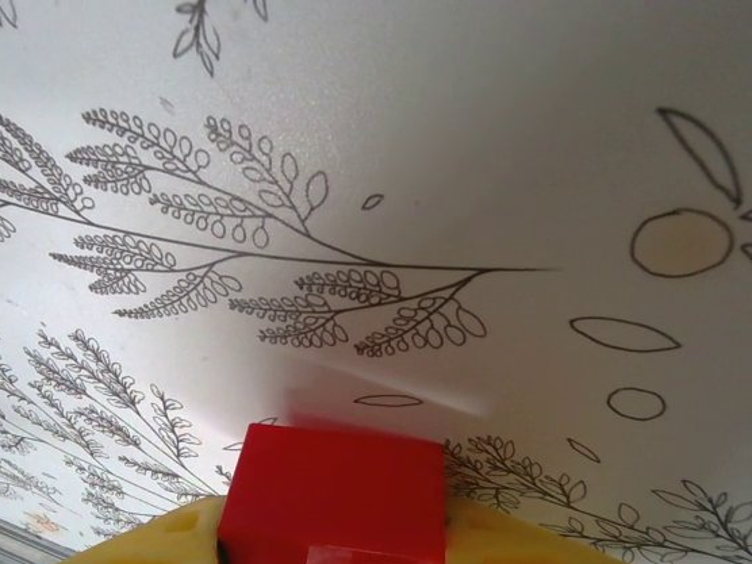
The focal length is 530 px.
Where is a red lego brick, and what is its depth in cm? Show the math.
Position in the image: (333, 530)
Edge pixels: (218, 532), (444, 550)
Span in pixels = √((444 - 218)² + (550 - 532)²) = 227 px
Real span ≈ 3.2 cm
Distance from the camera = focal length × real span / span in pixels = 530 × 3.2 / 227 = 7.5 cm
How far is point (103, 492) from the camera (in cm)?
14.8
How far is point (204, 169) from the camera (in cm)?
6.7
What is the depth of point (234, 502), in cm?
7.7
